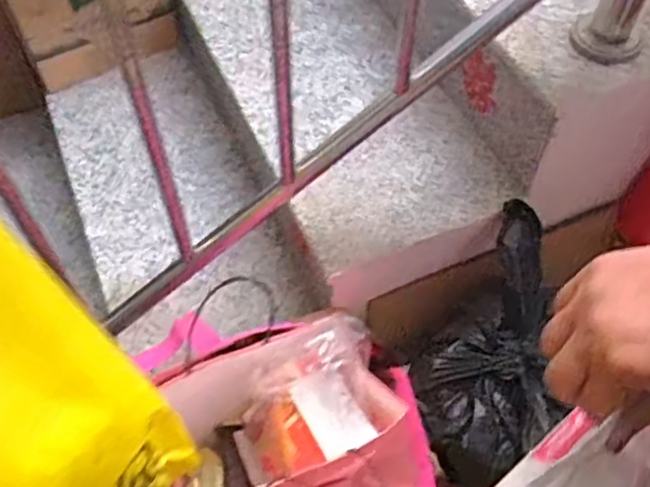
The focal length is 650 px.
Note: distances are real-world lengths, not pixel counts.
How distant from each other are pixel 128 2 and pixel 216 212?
0.437 m

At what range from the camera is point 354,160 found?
3.046 ft

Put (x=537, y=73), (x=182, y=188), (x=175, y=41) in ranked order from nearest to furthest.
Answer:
(x=537, y=73), (x=182, y=188), (x=175, y=41)

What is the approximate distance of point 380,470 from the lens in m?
0.654

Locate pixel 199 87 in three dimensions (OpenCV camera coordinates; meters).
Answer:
(-0.241, -0.299, 1.255)

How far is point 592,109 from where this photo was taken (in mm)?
758

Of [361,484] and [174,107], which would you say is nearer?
[361,484]

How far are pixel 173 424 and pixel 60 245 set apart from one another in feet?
3.056

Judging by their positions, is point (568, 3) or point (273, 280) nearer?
point (568, 3)

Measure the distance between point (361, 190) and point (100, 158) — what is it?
520 millimetres

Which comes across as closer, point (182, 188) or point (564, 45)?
point (564, 45)

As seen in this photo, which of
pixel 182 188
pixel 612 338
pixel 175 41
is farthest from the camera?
pixel 175 41

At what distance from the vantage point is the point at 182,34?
126.2 cm

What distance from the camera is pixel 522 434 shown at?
81.1cm

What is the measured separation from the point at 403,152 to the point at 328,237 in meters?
0.185

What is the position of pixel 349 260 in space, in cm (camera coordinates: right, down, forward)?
(3.1, 2.2, 83.8)

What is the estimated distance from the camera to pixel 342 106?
98.5 centimetres

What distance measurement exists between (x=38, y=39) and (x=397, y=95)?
0.784 metres

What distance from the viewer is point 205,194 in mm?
1116

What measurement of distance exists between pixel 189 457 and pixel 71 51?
975mm

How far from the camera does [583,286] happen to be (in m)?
0.329

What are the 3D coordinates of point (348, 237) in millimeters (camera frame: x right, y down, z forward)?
(30, -7, 841)

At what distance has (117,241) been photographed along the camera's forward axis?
1059 millimetres
